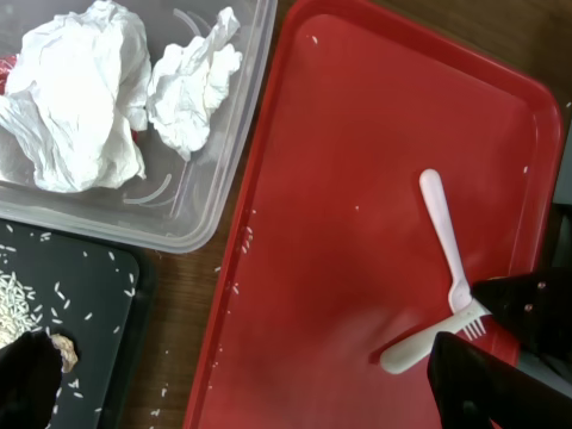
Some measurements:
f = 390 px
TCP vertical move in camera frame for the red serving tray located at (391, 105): up
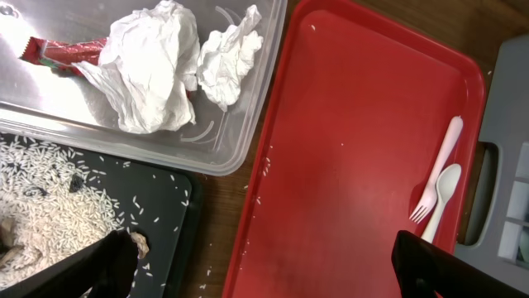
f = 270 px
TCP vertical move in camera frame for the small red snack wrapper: up
